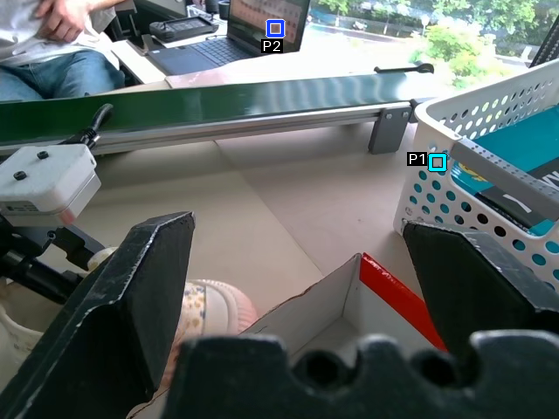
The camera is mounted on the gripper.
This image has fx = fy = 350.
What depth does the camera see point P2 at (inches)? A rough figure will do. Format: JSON {"result_in": 29}
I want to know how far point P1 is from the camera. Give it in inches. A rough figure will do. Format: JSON {"result_in": 11}
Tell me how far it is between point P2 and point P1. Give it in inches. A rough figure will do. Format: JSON {"result_in": 24}
